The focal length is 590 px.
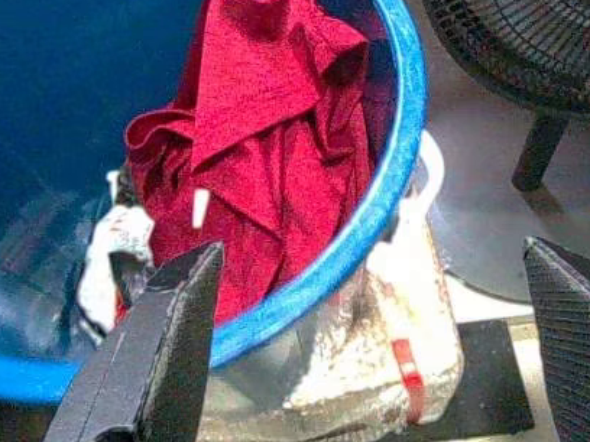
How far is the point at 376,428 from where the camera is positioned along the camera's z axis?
0.617 meters

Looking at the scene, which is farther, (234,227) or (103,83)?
(103,83)

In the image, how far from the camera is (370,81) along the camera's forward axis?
35.9 cm

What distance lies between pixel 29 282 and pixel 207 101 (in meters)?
0.208

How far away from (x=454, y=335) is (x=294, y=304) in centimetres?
34.8

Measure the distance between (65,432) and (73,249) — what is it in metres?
0.480

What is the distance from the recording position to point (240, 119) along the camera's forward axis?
35.0 centimetres

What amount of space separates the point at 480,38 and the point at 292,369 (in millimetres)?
311

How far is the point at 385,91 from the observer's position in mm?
336

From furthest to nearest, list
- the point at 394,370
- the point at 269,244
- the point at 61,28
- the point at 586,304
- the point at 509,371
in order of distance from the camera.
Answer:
the point at 509,371
the point at 394,370
the point at 61,28
the point at 269,244
the point at 586,304

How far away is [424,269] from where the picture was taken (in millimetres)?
570

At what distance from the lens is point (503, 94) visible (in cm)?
50.6

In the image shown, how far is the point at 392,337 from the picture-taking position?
0.542 m

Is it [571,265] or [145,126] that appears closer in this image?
[571,265]

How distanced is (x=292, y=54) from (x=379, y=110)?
71 mm

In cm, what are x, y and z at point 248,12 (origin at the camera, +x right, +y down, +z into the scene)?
(-2.9, -12.7, 35.8)

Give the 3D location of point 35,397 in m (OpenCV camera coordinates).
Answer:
(-0.099, 0.068, 0.232)

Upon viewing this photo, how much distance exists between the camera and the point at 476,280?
780 mm

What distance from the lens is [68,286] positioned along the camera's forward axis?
504 mm

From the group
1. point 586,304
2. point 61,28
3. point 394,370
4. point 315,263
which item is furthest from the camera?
point 394,370

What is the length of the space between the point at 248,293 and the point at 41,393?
14.9 centimetres

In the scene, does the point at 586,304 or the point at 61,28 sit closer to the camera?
the point at 586,304

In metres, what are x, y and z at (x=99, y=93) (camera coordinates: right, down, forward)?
(-0.158, -0.103, 0.475)
